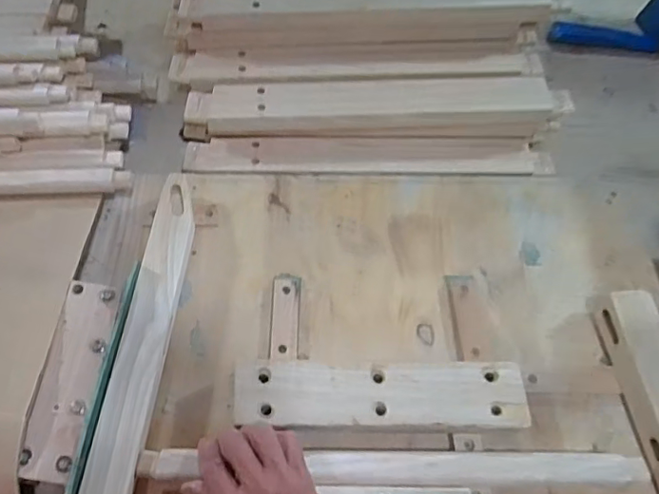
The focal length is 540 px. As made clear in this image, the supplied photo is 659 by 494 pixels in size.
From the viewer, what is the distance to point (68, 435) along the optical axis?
43.2cm

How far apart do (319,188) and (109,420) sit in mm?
327

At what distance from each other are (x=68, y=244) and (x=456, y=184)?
433mm

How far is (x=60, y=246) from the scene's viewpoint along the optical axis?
0.507 metres

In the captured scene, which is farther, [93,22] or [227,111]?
[93,22]

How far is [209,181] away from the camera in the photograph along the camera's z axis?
2.008 ft

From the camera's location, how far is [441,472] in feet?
1.583

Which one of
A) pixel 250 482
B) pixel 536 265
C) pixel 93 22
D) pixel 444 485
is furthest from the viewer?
pixel 93 22

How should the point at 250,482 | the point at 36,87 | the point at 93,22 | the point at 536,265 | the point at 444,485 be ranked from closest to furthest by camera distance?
the point at 250,482, the point at 444,485, the point at 36,87, the point at 536,265, the point at 93,22

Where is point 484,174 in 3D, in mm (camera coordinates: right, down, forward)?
(175, -86, 660)

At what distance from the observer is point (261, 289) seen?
1.860 ft

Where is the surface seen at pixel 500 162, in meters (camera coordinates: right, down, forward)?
(0.193, -0.099, 0.664)

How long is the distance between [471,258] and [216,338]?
0.934ft

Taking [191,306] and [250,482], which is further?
[191,306]

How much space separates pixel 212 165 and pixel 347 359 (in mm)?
269

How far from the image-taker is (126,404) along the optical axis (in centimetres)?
46.3

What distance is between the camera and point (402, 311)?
1.892 ft

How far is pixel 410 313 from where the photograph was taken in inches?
22.72

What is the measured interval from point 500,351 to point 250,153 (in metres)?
0.340

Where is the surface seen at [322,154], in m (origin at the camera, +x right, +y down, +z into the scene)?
(-0.010, -0.108, 0.632)

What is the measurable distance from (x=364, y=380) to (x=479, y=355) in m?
0.127

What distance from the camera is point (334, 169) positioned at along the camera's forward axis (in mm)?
637
